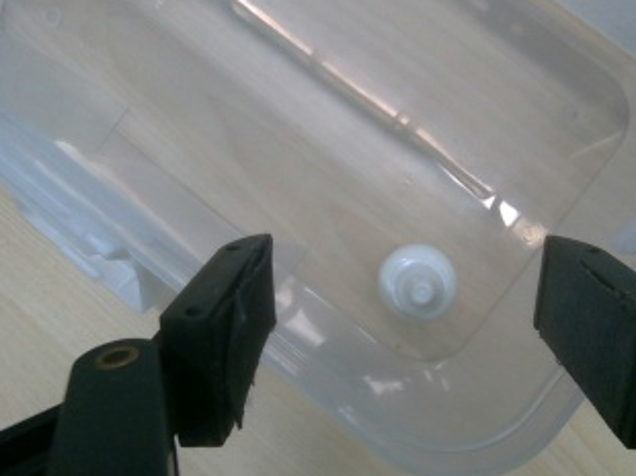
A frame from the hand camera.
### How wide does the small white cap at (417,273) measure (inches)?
It's about 1.5 in across.

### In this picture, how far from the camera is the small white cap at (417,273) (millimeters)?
Roughly 225 mm.

